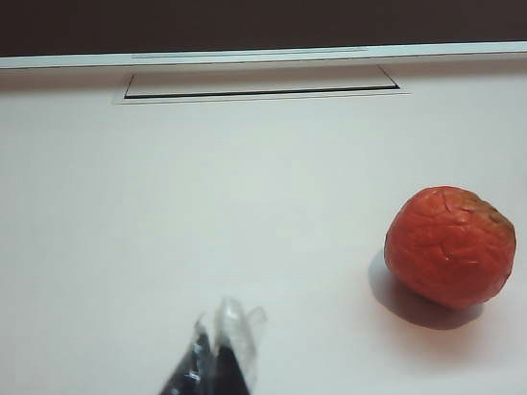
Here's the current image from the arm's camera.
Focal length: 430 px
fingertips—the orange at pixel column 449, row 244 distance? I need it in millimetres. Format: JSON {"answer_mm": 190}
